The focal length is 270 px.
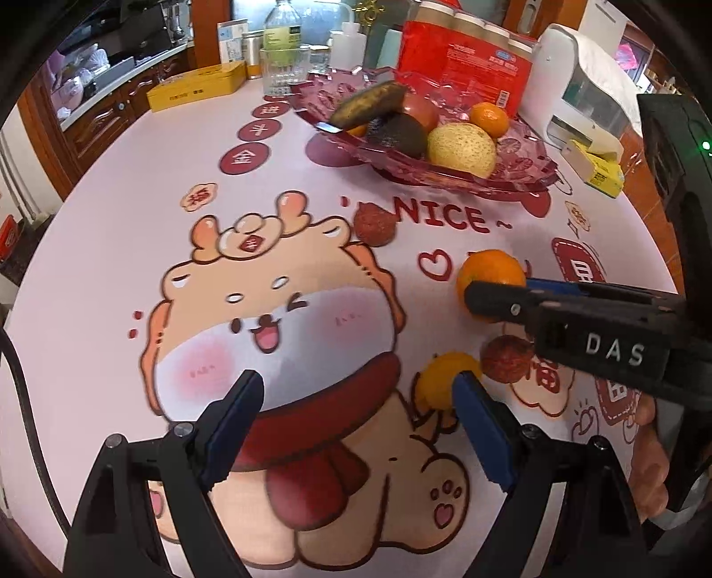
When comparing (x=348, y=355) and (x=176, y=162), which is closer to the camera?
(x=348, y=355)

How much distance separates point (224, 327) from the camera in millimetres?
158

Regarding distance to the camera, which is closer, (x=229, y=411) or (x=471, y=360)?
(x=229, y=411)

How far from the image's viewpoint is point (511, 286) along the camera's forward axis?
0.118 meters

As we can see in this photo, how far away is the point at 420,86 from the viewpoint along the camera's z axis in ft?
0.917

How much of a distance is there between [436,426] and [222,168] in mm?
292

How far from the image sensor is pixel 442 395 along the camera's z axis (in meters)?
0.136

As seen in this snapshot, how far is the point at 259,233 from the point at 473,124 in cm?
21.2

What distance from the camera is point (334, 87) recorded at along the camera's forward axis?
0.808ft

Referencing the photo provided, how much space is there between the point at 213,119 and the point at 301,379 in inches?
14.94

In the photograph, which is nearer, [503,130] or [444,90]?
[503,130]

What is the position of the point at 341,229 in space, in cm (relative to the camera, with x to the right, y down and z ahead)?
(-1.0, -5.5, 20.5)

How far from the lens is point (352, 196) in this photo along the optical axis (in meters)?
0.225

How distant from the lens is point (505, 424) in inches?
2.98

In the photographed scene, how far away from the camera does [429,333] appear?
0.172 meters

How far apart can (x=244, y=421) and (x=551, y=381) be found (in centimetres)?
20.7

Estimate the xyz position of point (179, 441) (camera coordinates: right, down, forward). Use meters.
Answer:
(-0.054, 0.044, 0.064)
